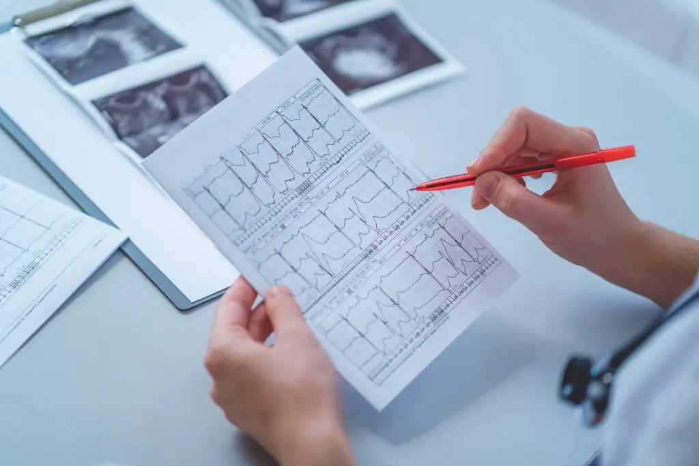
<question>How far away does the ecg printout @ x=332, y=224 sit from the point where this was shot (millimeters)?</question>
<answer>637</answer>
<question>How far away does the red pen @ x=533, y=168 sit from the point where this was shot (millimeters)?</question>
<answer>651</answer>
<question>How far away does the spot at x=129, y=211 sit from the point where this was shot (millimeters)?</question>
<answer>690</answer>
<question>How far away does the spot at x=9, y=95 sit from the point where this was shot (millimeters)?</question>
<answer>746</answer>
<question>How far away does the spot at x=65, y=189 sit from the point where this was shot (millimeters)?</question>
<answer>694</answer>
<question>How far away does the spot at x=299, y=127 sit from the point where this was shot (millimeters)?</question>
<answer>650</answer>
